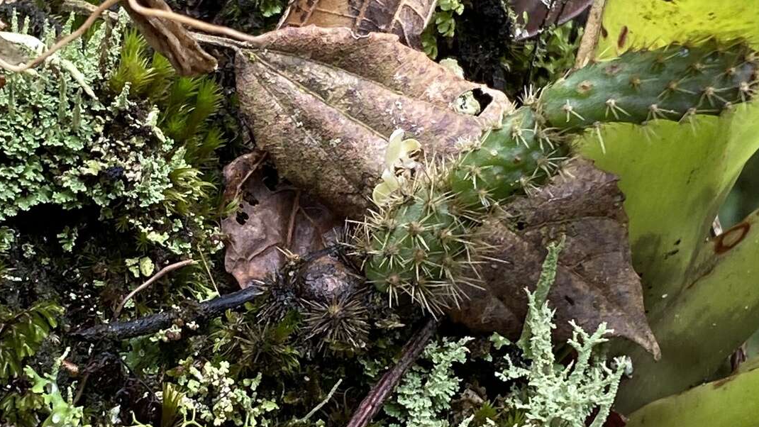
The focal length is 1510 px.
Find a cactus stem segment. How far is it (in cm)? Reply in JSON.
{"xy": [532, 155], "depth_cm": 21.1}
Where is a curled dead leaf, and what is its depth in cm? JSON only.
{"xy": [353, 108], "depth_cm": 23.4}
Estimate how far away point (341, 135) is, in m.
0.232
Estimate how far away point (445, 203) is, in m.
0.217
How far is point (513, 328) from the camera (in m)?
0.235
